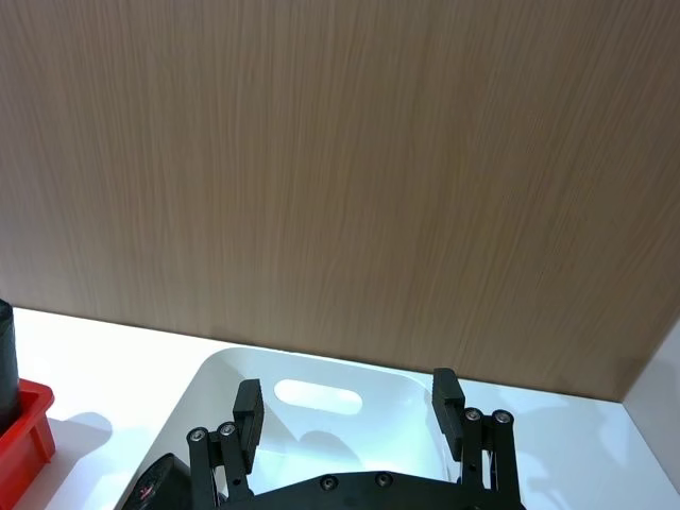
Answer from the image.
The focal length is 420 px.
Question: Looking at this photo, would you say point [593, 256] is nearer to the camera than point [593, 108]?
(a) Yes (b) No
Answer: (b)

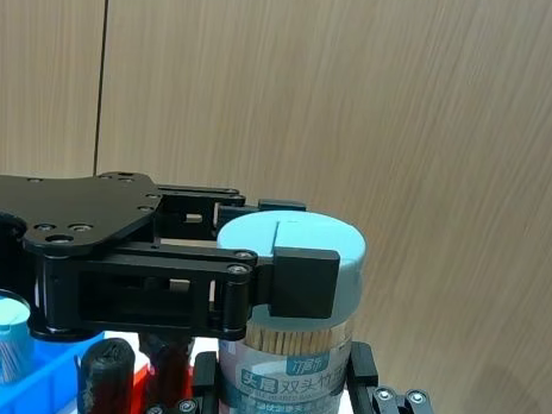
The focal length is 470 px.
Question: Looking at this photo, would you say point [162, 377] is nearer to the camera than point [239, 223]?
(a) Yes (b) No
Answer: (b)

